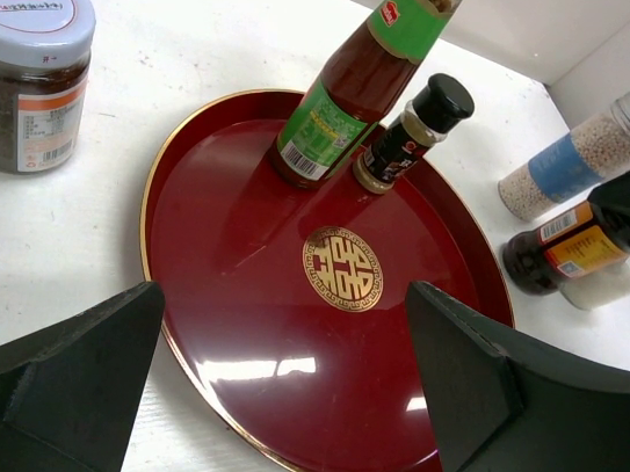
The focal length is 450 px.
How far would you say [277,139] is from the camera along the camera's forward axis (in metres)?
0.342

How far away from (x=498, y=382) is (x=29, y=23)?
0.726ft

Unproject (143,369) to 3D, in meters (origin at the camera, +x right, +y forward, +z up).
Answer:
(-0.050, 0.130, -0.039)

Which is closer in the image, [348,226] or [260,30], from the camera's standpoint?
[348,226]

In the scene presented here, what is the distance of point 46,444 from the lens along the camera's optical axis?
8.1cm

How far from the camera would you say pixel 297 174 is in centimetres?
33.7

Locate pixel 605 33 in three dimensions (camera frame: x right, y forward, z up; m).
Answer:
(0.477, 0.761, 0.334)

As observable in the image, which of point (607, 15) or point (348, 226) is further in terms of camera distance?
point (607, 15)

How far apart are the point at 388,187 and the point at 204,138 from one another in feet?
0.530

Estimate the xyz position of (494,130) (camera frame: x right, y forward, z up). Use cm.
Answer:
(23.3, 59.5, 13.7)

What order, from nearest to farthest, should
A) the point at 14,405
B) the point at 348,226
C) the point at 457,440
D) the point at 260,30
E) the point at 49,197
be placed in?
1. the point at 14,405
2. the point at 457,440
3. the point at 49,197
4. the point at 348,226
5. the point at 260,30

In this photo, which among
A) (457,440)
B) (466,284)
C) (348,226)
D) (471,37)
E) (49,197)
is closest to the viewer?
(457,440)

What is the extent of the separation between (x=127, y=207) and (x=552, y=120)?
687mm

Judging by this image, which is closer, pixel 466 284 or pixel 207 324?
pixel 207 324

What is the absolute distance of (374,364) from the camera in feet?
1.008

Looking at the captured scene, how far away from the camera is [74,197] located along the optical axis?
0.260 metres

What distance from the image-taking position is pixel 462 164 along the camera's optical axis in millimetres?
510

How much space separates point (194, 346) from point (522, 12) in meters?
0.704

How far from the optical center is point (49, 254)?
237 millimetres

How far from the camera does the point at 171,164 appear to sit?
0.295 m

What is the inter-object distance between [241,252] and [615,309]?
18.07 inches

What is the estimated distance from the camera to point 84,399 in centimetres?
9.5

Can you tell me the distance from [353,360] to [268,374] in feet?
0.209
